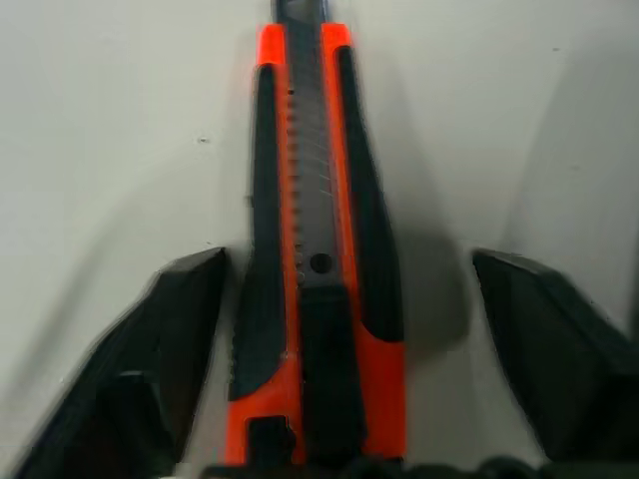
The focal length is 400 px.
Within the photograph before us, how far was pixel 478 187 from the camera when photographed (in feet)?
0.349

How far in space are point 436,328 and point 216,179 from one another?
0.224 feet

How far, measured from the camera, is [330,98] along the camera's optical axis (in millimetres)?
100

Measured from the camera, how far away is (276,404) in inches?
2.90

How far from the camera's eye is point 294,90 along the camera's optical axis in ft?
0.336

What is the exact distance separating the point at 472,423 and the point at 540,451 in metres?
0.013

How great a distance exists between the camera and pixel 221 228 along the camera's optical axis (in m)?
0.101

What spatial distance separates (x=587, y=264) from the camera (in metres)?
0.101

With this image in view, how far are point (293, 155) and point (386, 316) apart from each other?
0.044 meters

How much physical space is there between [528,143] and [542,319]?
2.46 inches

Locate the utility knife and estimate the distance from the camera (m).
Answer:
(315, 259), 0.086 m

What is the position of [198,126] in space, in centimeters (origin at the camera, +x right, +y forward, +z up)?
(-3.3, 10.8, 3.2)

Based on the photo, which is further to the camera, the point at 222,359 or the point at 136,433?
the point at 222,359

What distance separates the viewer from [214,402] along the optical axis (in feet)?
0.295

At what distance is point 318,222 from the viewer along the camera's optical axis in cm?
8.9

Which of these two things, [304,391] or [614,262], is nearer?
[304,391]

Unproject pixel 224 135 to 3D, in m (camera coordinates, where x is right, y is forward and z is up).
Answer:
(-0.026, 0.108, 0.030)

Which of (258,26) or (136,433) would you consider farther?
(258,26)
